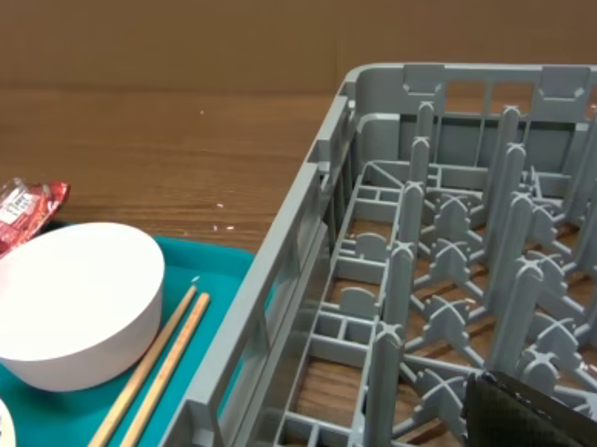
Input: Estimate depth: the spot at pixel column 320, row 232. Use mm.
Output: Roughly 306 mm from the viewpoint.
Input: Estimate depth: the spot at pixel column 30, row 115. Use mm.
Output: Roughly 642 mm from the viewpoint.
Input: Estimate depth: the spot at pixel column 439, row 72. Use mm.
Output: Roughly 394 mm from the viewpoint.
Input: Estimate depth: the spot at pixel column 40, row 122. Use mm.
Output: Roughly 619 mm from the viewpoint.
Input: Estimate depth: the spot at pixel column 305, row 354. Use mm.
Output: Roughly 288 mm from the viewpoint.
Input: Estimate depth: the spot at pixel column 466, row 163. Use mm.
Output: Roughly 429 mm from the viewpoint.
